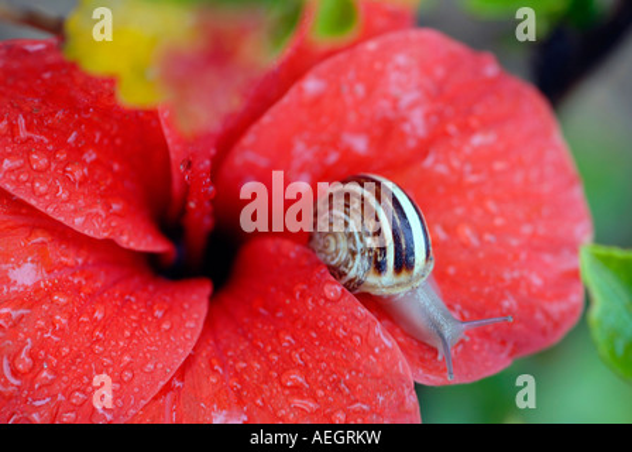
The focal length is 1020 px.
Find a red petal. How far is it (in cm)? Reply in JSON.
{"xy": [449, 177], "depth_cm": 15.0}
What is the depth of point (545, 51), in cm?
18.2
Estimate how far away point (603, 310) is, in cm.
12.9
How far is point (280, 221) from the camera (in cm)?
14.8
